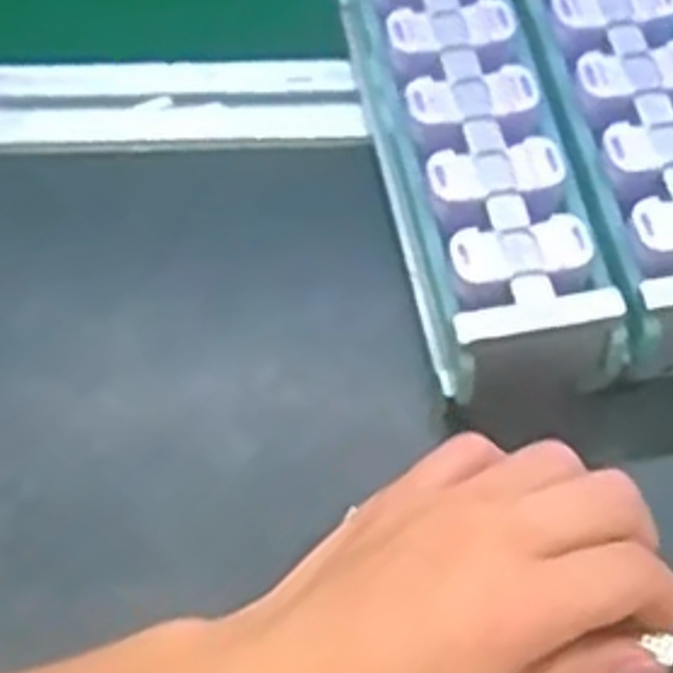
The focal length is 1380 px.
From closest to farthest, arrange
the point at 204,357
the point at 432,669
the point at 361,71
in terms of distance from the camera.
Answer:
the point at 432,669 < the point at 204,357 < the point at 361,71

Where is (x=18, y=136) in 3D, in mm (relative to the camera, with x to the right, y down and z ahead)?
(-118, -74, 529)

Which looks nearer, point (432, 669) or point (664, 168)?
point (432, 669)

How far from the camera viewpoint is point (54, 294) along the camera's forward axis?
0.480 metres

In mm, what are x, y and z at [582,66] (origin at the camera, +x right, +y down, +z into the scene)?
(84, -92, 471)

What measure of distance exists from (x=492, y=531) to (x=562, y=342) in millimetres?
82

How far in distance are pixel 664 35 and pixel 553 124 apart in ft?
0.180

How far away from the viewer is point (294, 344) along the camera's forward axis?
0.463 m

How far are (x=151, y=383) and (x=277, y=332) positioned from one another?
0.045 meters

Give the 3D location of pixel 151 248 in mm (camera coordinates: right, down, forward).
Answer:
(-64, -30, 489)

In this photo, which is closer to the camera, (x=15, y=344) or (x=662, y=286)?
(x=662, y=286)

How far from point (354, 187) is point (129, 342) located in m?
0.097

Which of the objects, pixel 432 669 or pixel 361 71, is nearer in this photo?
pixel 432 669

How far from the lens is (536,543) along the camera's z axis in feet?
1.184

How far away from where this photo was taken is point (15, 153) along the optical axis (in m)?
0.520

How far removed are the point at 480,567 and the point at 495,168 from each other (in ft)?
0.494

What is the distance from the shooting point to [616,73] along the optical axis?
1.542 feet

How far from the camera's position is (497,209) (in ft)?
1.444

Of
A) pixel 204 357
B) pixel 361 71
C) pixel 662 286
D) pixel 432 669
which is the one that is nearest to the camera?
pixel 432 669

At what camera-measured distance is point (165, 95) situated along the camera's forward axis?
0.536m

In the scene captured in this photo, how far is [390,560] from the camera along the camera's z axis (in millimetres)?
363

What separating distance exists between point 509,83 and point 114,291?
15.2cm

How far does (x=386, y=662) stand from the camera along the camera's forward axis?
34.3 centimetres
